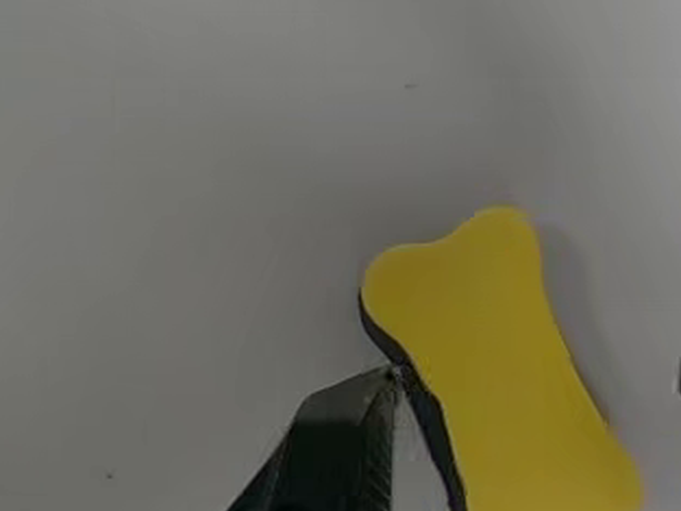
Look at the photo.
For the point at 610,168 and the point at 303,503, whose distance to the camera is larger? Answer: The point at 610,168
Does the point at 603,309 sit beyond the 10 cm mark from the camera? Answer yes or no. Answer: Yes
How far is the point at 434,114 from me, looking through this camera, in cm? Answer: 17.5 cm
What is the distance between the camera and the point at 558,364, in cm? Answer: 16.3 cm
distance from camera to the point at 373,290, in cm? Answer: 16.3 cm
